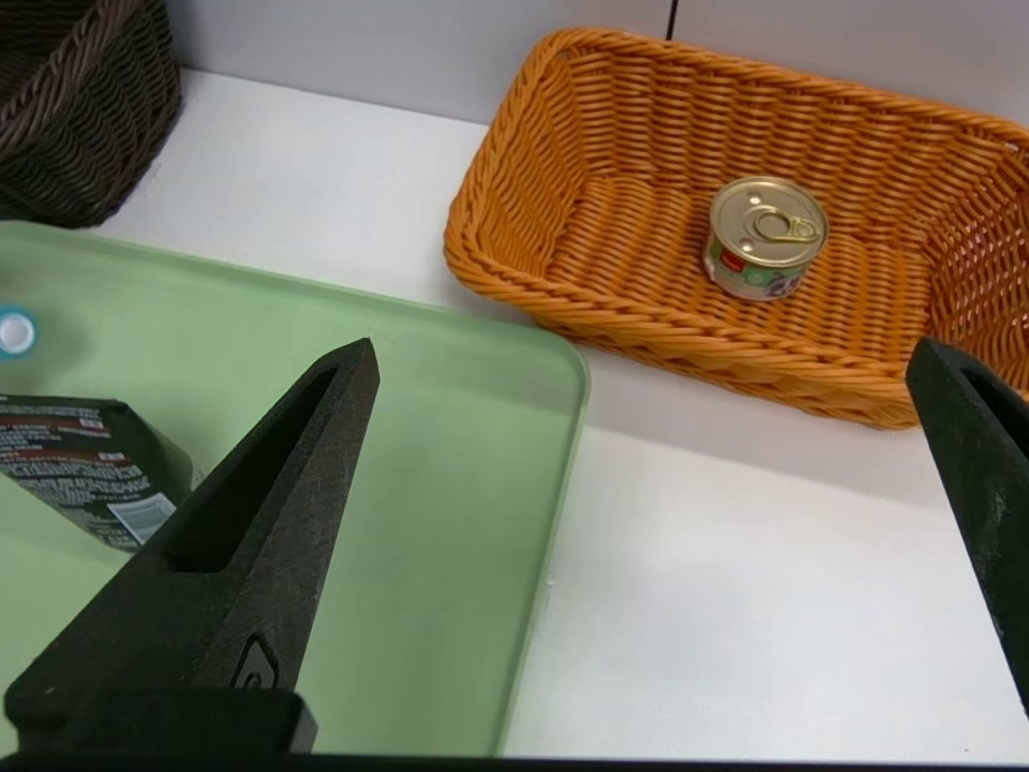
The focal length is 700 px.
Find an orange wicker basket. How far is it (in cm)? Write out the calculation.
Pixel: (639, 119)
Opposite edges: (744, 393), (818, 77)
Size in the image = sqrt((818 - 744)^2 + (393 - 77)^2) = 325 px
Physical size: about 18.4 cm
Depth = focal length * physical size / size in the image = 700 * 18.4 / 325 = 39.6 cm
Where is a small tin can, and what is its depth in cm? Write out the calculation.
Pixel: (767, 234)
Opposite edges: (755, 299), (777, 178)
Size in the image = sqrt((777 - 755)^2 + (299 - 178)^2) = 123 px
Physical size: about 7.4 cm
Depth = focal length * physical size / size in the image = 700 * 7.4 / 123 = 42.1 cm
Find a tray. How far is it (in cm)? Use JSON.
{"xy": [185, 336], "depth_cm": 38.8}
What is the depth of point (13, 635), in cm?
30.8
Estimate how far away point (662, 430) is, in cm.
37.8
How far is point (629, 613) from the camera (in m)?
0.33
